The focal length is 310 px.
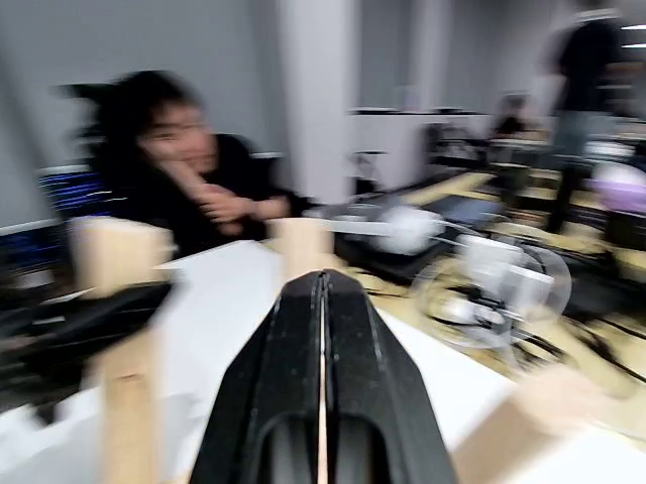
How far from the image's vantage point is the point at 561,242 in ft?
2.637

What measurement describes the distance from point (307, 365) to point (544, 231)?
1050 millimetres

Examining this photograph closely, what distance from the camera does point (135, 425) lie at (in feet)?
0.685

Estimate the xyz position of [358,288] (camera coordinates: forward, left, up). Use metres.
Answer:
(0.079, -0.009, -0.008)

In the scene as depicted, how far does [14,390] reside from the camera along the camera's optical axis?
164 millimetres

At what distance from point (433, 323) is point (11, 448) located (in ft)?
1.730

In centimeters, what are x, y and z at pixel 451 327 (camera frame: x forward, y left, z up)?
(48.1, -20.3, -10.6)

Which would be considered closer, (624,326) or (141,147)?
(624,326)

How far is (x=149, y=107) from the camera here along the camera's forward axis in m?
0.813

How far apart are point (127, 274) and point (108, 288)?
14 millimetres

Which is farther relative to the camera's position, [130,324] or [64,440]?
[64,440]

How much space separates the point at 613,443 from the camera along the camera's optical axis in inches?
12.54

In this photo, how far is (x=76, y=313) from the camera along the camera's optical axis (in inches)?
6.85

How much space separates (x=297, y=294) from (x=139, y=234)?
16.1cm

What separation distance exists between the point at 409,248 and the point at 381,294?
125 millimetres

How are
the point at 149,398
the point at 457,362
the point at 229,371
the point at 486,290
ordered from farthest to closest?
the point at 486,290, the point at 457,362, the point at 149,398, the point at 229,371

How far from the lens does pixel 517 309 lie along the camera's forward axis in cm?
47.5

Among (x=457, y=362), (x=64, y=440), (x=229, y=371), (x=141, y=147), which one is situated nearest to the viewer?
(x=229, y=371)

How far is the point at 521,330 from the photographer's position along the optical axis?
44.5cm

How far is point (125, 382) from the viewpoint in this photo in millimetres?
204

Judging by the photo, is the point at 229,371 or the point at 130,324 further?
the point at 130,324

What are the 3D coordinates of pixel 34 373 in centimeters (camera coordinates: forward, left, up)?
(16.5, 15.7, -6.2)

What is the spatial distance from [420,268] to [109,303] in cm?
53.4
